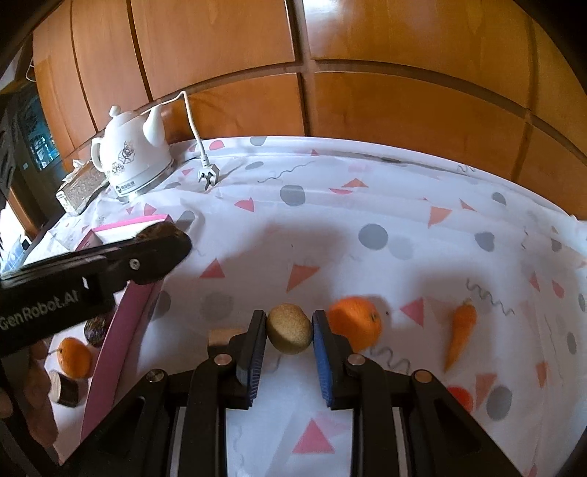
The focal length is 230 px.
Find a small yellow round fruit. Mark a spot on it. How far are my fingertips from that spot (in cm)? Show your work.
Where the fingertips would meet: pixel (289, 318), depth ~ 12.9 cm
Small yellow round fruit: pixel (288, 325), depth ~ 10.6 cm
Forward = object depth - fingertip depth = 10.6 - 12.9 = -2.3 cm
Right of the fingertips ~ -0.1 cm
Down from the fingertips ~ -0.3 cm
Distance = sqrt(forward**2 + right**2 + down**2) = sqrt((-2.3)**2 + (-0.1)**2 + (-0.3)**2) = 2.3 cm
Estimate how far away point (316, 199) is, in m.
0.24
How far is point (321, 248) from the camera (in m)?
0.21
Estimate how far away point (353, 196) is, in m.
0.22
